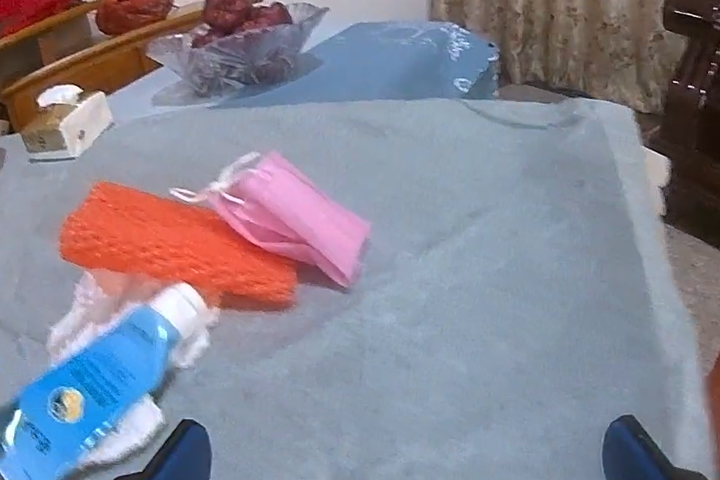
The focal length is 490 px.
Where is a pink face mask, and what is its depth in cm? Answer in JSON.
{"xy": [295, 213], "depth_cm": 25.0}
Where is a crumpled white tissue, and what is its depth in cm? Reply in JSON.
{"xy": [88, 317], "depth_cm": 21.5}
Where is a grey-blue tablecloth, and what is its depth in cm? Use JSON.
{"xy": [447, 337], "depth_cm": 22.9}
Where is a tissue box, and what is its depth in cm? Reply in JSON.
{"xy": [68, 126], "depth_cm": 47.8}
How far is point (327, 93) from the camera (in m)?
0.56
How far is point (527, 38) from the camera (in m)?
2.06
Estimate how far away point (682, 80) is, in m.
1.00
